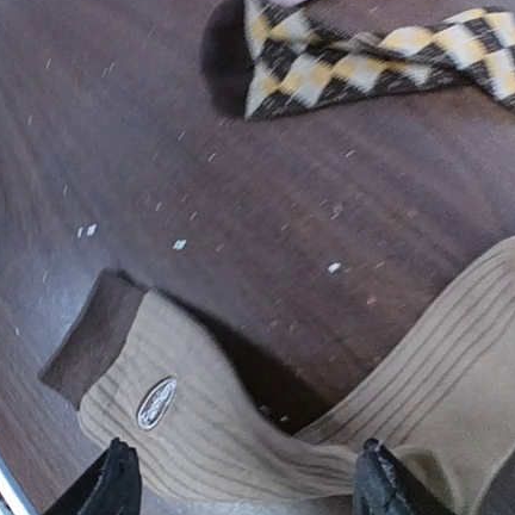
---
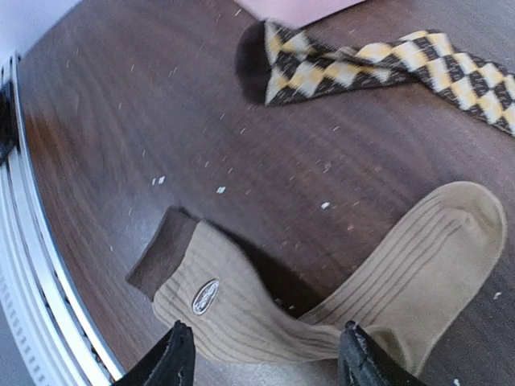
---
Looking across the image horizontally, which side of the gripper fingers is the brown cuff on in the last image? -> left
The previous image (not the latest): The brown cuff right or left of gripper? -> left
